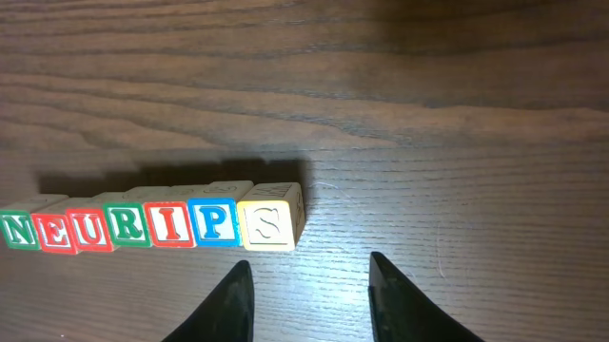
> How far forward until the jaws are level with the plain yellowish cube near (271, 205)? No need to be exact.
Around 7 cm
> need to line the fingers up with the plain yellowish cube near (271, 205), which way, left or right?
Left
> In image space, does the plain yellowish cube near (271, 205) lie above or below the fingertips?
Above
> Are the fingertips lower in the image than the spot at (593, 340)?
No
